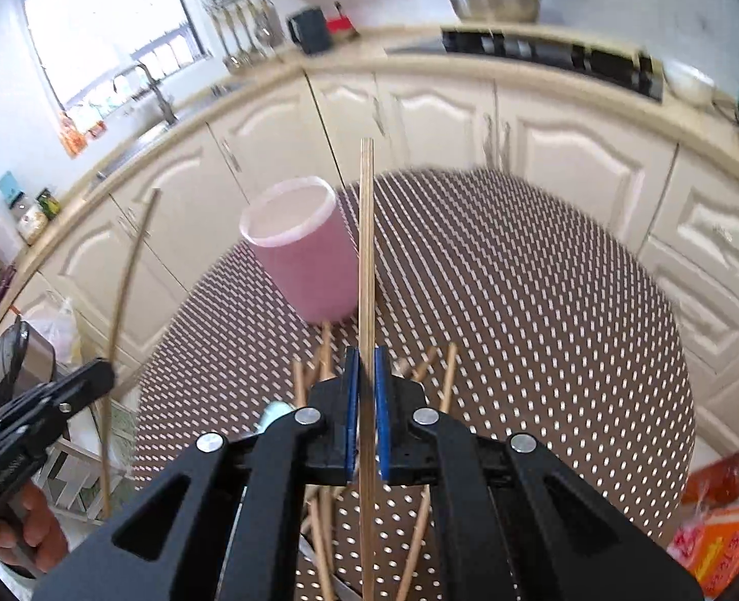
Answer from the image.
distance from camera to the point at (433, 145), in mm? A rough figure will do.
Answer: 811 millimetres
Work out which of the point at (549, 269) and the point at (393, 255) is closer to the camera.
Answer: the point at (549, 269)
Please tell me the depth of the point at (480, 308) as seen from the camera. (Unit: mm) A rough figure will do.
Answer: 273 millimetres
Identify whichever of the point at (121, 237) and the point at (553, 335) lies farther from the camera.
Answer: the point at (121, 237)
